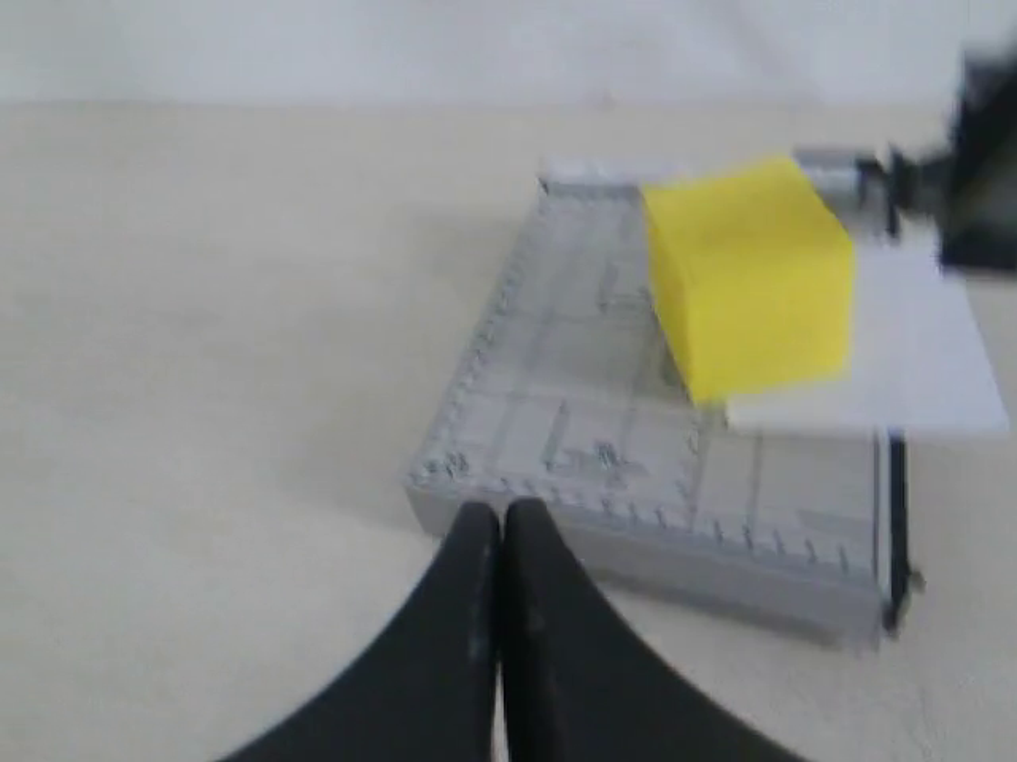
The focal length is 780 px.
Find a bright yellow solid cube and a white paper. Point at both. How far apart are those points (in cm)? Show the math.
Bright yellow solid cube: at (750, 253), depth ≈ 28.1 cm
White paper: at (919, 380), depth ≈ 30.6 cm
Difference in the image plane ≈ 8.6 cm
Depth difference = 30.6 - 28.1 = 2.5 cm
Distance = √(difference in the image plane² + depth difference²) = √(8.6² + 2.5²) = 9.0 cm
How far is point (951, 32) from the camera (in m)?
0.47
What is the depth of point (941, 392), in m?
0.30
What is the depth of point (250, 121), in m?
0.69
